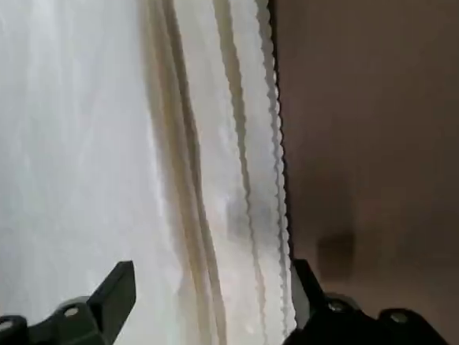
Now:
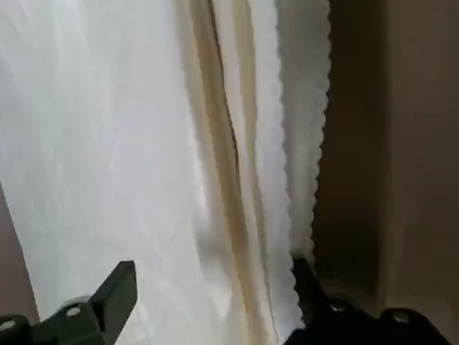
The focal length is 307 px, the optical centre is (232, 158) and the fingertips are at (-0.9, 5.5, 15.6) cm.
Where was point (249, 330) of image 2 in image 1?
[197, 305]
